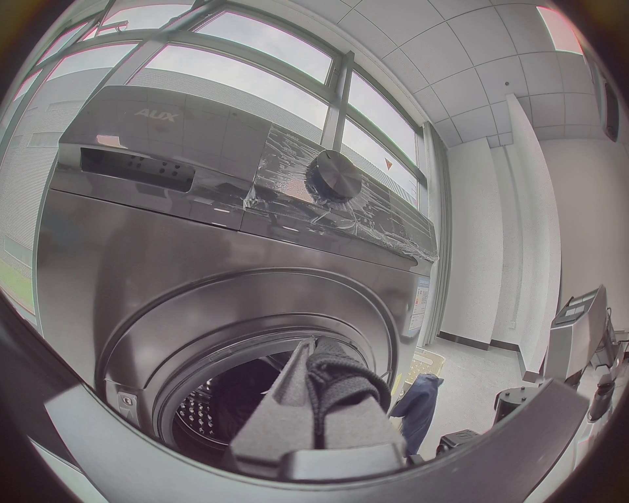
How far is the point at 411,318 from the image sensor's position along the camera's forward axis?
0.28 m

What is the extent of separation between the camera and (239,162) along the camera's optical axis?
12.3 cm

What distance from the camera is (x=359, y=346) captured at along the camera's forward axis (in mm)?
216

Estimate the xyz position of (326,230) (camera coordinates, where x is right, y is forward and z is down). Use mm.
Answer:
(12, 172, -21)

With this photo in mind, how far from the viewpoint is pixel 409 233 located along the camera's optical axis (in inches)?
9.83

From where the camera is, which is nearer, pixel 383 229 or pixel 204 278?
pixel 204 278

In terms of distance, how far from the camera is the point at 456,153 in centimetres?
199.0

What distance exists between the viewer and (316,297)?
0.597 feet

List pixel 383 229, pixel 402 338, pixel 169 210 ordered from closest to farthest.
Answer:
pixel 169 210 → pixel 383 229 → pixel 402 338

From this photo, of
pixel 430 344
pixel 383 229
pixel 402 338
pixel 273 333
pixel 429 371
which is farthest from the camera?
pixel 430 344

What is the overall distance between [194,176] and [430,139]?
275.0cm

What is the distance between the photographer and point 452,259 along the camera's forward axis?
191.3 centimetres

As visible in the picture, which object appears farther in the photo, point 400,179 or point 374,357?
point 400,179

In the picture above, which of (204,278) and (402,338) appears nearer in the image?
(204,278)

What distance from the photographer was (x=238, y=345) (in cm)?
13.7

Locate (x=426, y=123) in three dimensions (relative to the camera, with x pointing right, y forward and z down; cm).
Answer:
(160.7, 181.1, -183.1)

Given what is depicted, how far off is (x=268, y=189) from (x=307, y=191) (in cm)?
3.8

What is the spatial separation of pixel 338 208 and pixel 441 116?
114.20 inches

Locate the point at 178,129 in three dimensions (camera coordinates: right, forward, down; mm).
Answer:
(-111, 97, -99)

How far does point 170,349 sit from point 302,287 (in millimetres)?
141

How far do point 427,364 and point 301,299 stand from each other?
3.052 ft

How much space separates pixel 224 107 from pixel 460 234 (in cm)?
270.7

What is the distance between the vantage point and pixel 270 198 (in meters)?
0.14
